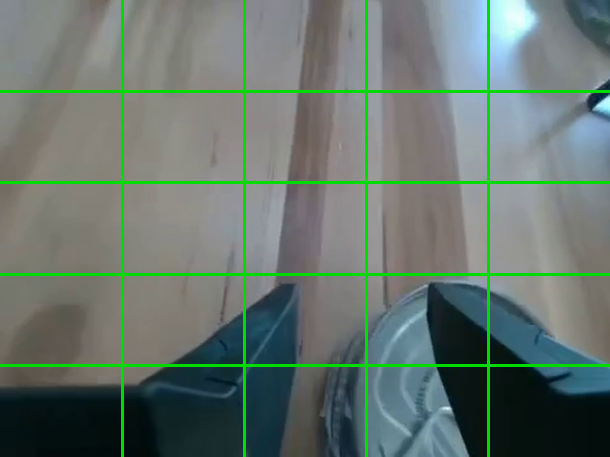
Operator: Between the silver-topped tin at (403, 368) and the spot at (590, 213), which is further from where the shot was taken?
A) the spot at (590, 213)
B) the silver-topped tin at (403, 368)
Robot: A) the spot at (590, 213)
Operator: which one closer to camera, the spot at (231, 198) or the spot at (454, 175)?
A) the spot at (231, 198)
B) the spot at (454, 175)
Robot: A) the spot at (231, 198)
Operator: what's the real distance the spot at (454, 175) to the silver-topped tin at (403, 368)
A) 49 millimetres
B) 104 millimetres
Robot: B) 104 millimetres
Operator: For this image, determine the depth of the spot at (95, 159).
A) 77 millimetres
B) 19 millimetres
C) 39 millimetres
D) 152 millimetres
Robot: D) 152 millimetres
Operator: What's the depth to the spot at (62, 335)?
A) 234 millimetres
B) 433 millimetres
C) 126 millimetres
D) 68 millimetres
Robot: C) 126 millimetres
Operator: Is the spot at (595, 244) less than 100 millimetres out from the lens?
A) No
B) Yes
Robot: A) No
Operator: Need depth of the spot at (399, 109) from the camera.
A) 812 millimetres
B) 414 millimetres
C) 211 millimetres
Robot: C) 211 millimetres
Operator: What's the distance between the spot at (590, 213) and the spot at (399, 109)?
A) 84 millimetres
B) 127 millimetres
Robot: B) 127 millimetres
